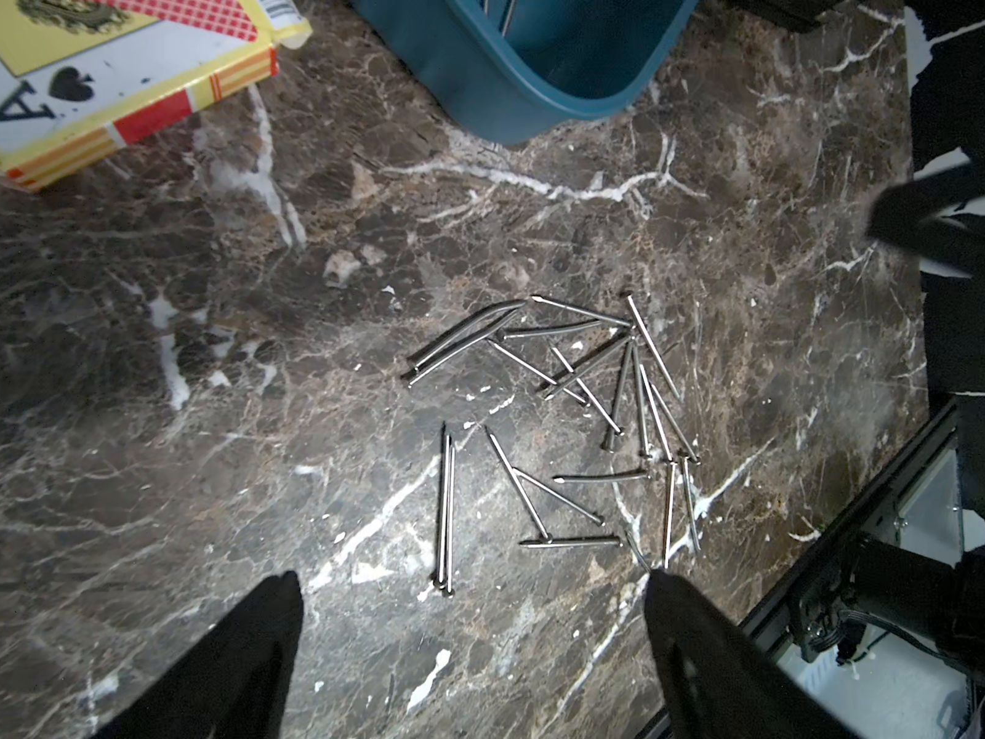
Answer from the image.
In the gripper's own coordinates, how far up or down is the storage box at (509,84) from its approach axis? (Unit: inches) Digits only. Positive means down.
-4.1
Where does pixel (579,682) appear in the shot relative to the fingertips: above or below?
Below.
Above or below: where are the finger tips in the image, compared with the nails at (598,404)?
Below.
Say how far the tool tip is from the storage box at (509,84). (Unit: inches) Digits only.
6.0
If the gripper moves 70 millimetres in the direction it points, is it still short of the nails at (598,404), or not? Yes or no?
Yes.
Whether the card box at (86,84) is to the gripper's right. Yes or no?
No.
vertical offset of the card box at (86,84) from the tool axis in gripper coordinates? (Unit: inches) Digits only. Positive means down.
-4.0
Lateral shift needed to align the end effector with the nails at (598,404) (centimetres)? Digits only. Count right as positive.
7.3
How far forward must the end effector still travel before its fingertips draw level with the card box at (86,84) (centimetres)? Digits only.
8.4
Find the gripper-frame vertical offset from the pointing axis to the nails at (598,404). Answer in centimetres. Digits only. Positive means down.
4.6
